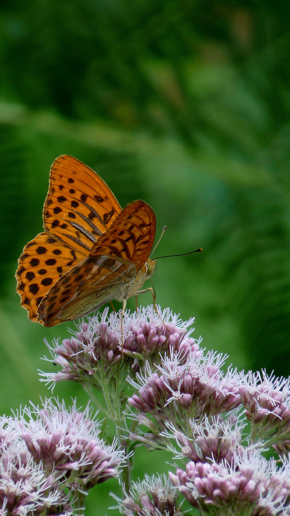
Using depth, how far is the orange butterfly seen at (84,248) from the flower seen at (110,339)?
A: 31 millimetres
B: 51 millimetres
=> A: 31 millimetres
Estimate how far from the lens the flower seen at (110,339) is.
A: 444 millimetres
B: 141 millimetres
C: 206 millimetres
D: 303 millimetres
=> C: 206 millimetres
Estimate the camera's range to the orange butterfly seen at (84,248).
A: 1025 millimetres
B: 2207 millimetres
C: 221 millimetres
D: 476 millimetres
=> C: 221 millimetres
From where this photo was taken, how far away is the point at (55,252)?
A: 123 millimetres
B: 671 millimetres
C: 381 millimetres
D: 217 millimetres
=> D: 217 millimetres
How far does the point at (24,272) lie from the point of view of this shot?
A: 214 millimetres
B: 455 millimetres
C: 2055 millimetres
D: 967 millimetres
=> A: 214 millimetres
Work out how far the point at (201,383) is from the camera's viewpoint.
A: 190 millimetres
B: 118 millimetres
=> A: 190 millimetres
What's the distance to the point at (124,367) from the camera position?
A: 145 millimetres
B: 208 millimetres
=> B: 208 millimetres
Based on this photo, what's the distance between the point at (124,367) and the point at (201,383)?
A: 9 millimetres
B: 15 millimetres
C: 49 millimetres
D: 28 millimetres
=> D: 28 millimetres
